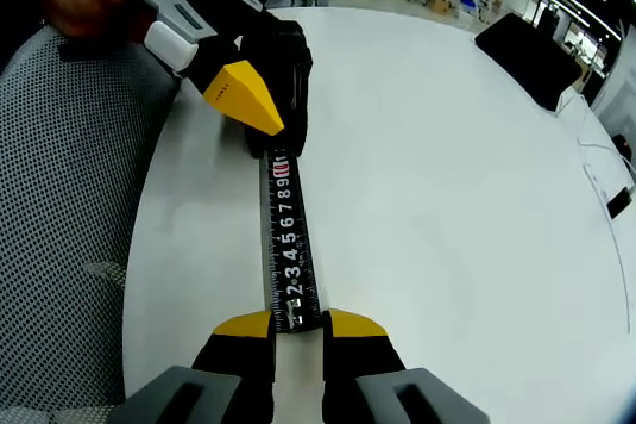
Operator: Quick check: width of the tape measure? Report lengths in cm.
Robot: Approx. 2.5 cm
